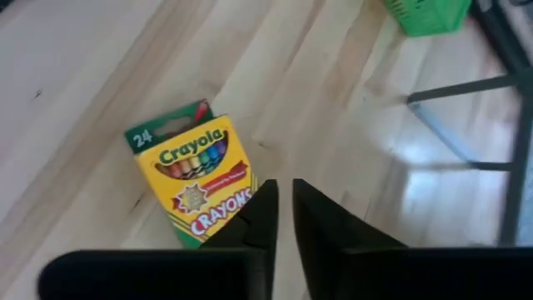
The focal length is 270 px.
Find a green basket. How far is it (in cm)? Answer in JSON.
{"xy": [426, 17], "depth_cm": 34.1}
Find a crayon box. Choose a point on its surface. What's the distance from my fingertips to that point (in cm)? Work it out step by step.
Where the fingertips would meet: at (291, 195), depth ≈ 10.9 cm
Crayon box: at (191, 159), depth ≈ 20.0 cm
Ahead = object depth − fingertip depth = 20.0 − 10.9 = 9.1 cm
Right of the fingertips ≈ -6.4 cm
Down from the fingertips ≈ -1.1 cm
Total distance = √(ahead² + right² + down²) = √(9.1² + (-6.4)² + (-1.1)²) = 11.2 cm
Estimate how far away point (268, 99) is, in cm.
26.1
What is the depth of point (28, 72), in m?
0.174
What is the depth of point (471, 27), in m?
0.468
